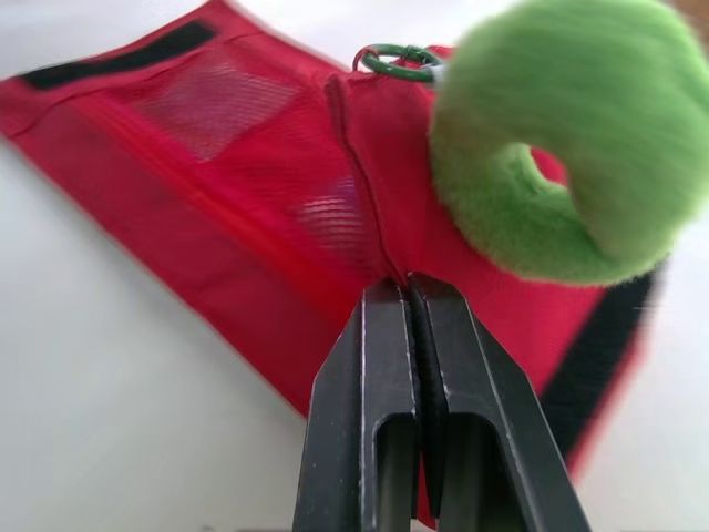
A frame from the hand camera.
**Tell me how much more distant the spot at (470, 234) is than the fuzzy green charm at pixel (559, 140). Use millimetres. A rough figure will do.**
Close to 32 millimetres.

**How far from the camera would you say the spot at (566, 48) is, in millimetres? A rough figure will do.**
About 73 millimetres.

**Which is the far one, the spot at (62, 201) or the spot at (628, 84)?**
I'd go with the spot at (62, 201).

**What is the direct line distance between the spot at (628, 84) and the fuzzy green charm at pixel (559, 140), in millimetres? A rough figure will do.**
I'd say 13 millimetres.

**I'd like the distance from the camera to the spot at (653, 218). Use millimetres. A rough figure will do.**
Approximately 84 millimetres.

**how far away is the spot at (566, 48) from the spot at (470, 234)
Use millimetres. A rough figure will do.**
About 48 millimetres apart.

